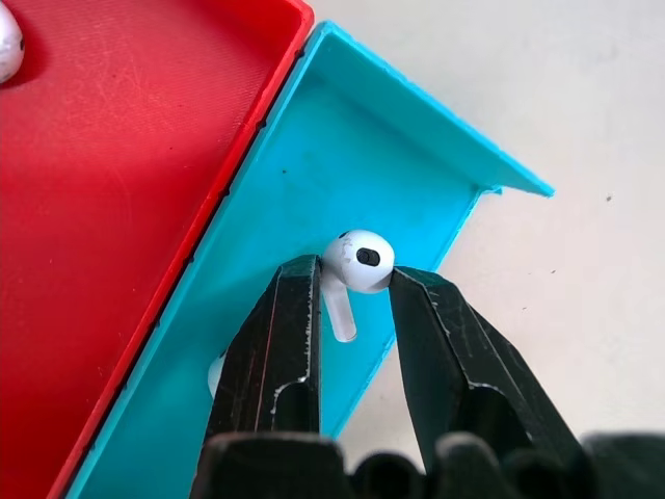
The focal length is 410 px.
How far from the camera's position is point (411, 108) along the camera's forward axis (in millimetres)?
99

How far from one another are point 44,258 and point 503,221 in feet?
0.45

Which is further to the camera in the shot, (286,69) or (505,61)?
(505,61)

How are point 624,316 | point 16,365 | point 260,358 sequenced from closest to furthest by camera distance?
point 260,358 → point 16,365 → point 624,316

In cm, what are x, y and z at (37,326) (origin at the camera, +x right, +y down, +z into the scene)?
(-7.7, 2.1, 10.8)

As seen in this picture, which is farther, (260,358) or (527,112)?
(527,112)

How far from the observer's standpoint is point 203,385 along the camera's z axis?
0.387 ft

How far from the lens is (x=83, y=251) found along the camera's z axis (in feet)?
0.35

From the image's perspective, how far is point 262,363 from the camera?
0.06 metres

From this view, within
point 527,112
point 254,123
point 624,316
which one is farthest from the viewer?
point 624,316

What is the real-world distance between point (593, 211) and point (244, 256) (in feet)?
0.40

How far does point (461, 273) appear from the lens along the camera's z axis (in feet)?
0.45

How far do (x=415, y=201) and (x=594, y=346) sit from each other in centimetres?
9.5

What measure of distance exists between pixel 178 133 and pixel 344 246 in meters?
0.05

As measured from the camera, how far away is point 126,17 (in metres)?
0.10

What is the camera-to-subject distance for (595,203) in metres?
0.14

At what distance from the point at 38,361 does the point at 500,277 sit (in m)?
0.14

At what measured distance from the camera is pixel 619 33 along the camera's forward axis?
0.13 metres

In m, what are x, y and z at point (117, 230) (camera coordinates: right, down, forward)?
(-0.055, -0.005, 0.108)

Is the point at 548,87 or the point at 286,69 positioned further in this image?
the point at 548,87

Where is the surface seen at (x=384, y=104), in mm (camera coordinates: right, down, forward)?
(15, -37, 106)

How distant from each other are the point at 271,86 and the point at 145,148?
0.140 ft

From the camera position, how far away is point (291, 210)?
119mm
